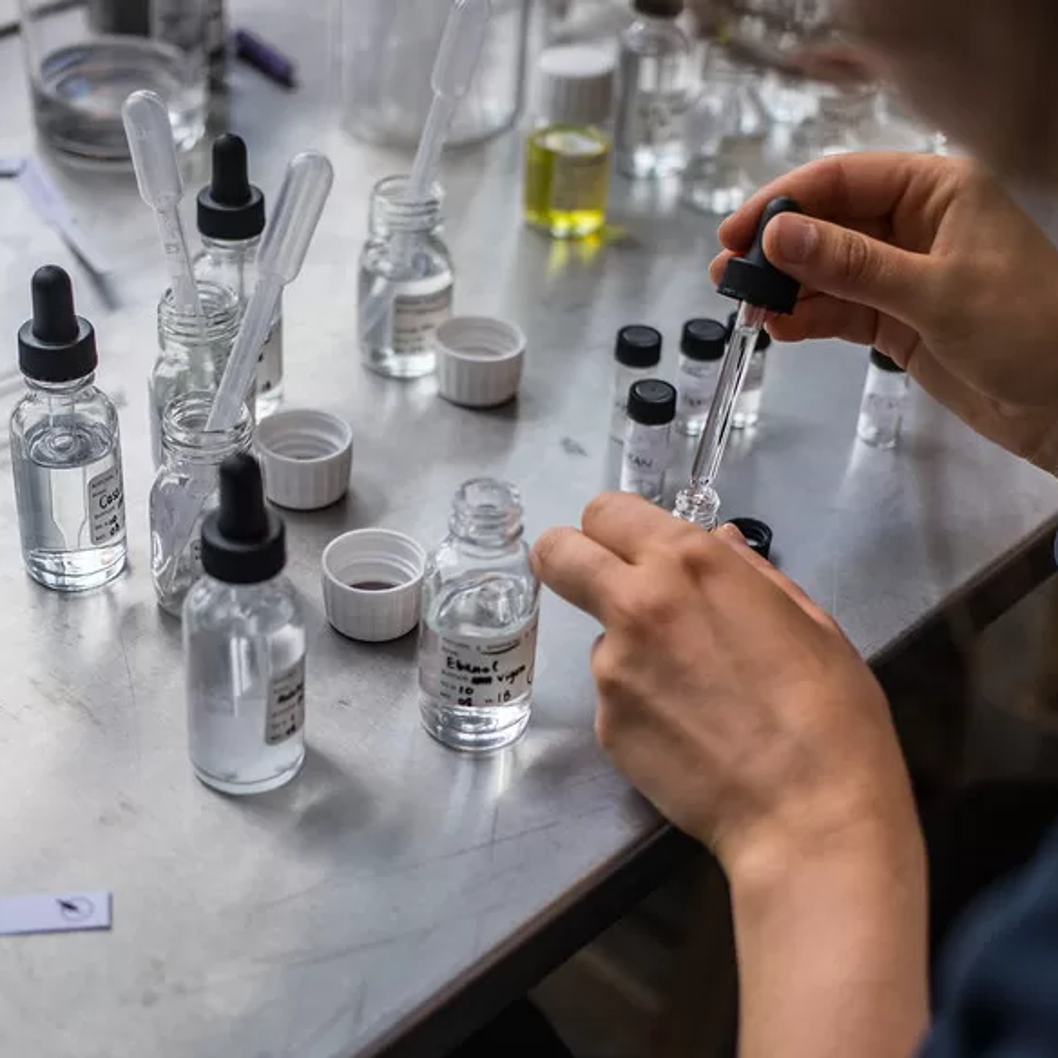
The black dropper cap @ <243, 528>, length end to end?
~3.4 centimeters
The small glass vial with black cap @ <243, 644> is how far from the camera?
~70.5 centimeters
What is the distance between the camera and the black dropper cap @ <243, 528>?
~67.4 centimeters
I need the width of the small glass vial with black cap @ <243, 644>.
~3.3 centimeters
